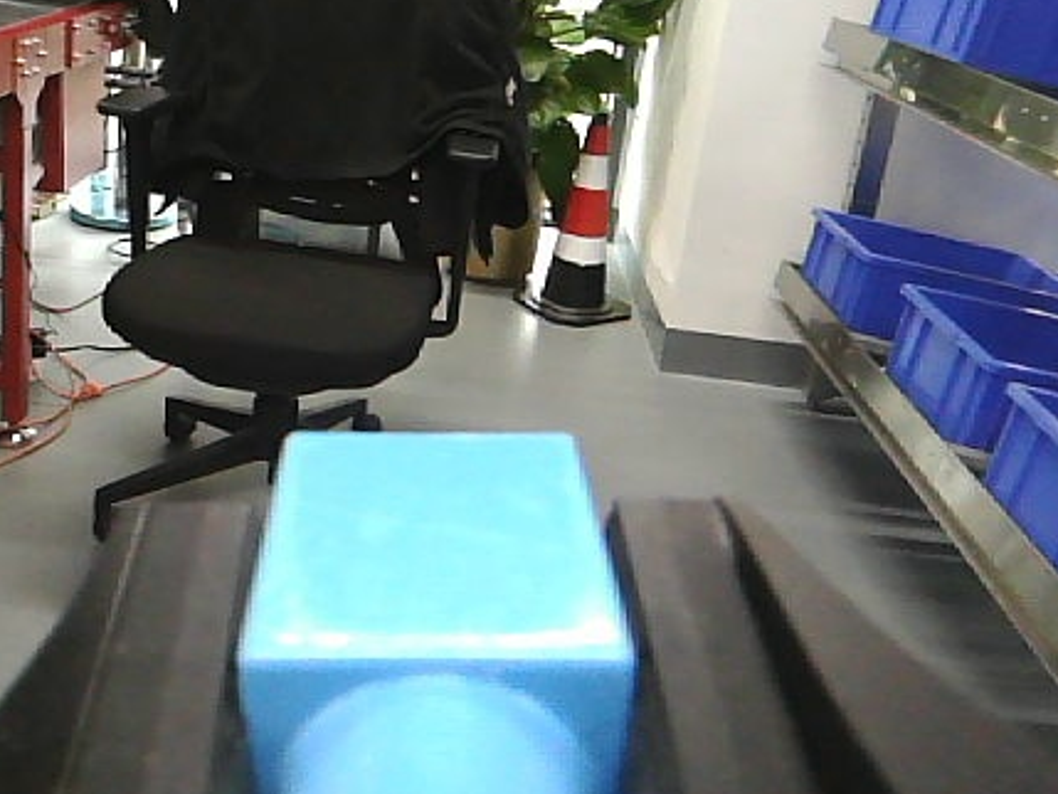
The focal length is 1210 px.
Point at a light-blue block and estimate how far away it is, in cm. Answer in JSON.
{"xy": [440, 657], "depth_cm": 8.7}
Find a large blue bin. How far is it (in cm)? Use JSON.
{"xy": [960, 348], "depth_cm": 200.7}
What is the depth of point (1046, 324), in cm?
216.4
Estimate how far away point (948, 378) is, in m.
2.03
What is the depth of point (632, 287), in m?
3.38
